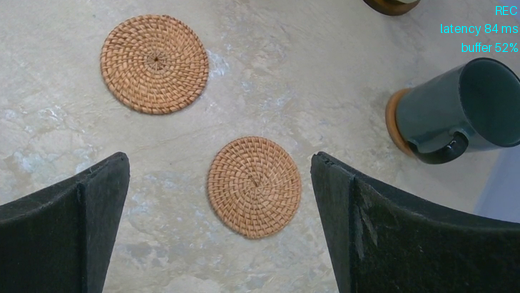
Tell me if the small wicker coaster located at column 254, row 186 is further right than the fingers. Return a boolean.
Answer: true
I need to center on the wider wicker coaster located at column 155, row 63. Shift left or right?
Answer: left
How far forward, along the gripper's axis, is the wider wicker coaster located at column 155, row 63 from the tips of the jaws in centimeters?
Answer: 16.1 cm
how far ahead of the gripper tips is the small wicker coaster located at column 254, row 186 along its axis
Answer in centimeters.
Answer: 6.5 cm
